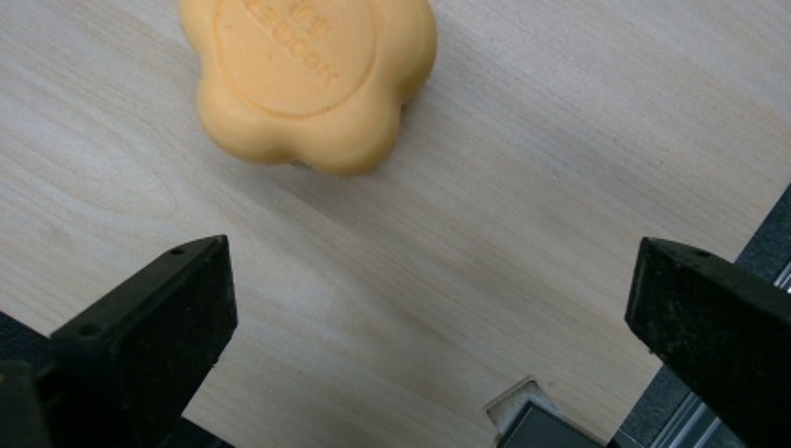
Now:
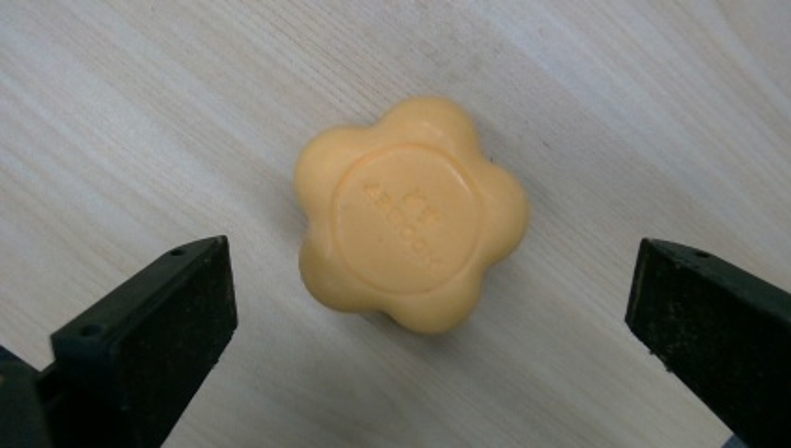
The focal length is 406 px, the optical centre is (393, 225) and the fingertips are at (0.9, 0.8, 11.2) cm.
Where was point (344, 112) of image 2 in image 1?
out of view
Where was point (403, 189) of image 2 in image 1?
[287, 1]
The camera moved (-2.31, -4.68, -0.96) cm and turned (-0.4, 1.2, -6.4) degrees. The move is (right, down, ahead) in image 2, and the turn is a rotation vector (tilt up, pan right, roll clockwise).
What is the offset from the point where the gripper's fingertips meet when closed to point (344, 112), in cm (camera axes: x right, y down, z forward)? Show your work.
Match in image 1: out of view, so can't triangulate
Depth by eye: about 13.4 cm
Right of the camera = (x - centre x) * depth / focal length = (344 - 393) * 13.4 / 406 = -1.6 cm
Down from the camera = (y - centre y) * depth / focal length = (112 - 225) * 13.4 / 406 = -3.7 cm
From the fingertips = (right, down, depth) - fingertips = (-1.6, -3.7, 13.4) - (0.9, 0.8, 11.2) = (-2.5, -4.5, 2.2) cm
Between the fingers? no
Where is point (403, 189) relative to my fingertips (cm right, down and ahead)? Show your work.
Match in image 1: (287, 1)
Lens distortion: small
Corrected for the turn = (287, 1) rotated by (0.4, -1.2, 6.4) degrees = (304, -15)
Shift in y = -15 - 189 = -204 px
Pixels from centre = -15 - 225 = -240 px
Depth = (focal length * move down - pixels from centre * move ahead) / shift = (406 * (-4.68) - (-240) * (-0.96)) / (-204) = (-1900.08 - 230.4) / (-204) = -2130.48 / (-204) = 10.4 cm
Right of the camera = (x - centre x) * depth / focal length = (403 - 393) * 10.4 / 406 = 0.3 cm
Down from the camera = (y - centre y) * depth / focal length = (189 - 225) * 10.4 / 406 = -0.9 cm
From the fingertips = (right, down, depth) - fingertips = (0.3, -0.9, 10.4) - (0.9, 0.8, 11.2) = (-0.6, -1.7, -0.8) cm
Between the fingers? no
